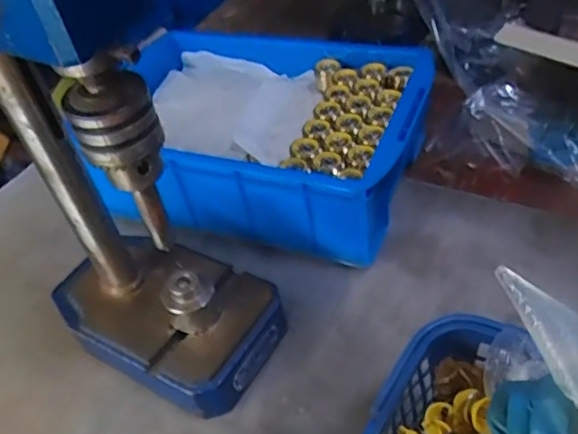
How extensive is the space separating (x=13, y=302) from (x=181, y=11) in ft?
4.70

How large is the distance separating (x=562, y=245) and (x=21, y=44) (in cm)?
49.5

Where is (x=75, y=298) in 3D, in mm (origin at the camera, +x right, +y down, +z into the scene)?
(-192, 75, 526)

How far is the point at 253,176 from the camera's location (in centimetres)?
53.5

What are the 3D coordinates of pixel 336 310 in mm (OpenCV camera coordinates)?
(45, 88, 531)

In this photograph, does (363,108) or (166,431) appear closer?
(166,431)

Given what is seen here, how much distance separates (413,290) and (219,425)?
215 mm

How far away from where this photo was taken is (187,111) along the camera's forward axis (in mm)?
686

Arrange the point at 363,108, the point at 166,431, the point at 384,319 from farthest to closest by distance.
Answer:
the point at 363,108 > the point at 384,319 > the point at 166,431

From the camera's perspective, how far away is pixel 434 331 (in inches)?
14.76

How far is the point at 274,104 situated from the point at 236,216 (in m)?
0.15

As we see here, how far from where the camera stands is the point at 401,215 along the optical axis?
0.61m

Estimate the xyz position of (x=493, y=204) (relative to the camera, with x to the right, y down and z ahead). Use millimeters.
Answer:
(218, -12, 606)

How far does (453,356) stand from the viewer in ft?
1.29

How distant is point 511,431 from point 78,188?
0.35 m

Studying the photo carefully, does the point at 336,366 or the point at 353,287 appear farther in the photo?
the point at 353,287

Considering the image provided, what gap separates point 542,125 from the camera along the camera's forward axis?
1.958ft

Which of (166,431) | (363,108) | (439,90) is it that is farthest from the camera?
(439,90)

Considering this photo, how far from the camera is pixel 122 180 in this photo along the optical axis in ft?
1.22

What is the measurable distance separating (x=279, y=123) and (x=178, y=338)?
27.0cm

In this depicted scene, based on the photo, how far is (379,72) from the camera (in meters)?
0.64

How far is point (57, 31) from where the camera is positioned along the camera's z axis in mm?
280

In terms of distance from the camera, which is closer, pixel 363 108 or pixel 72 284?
pixel 72 284
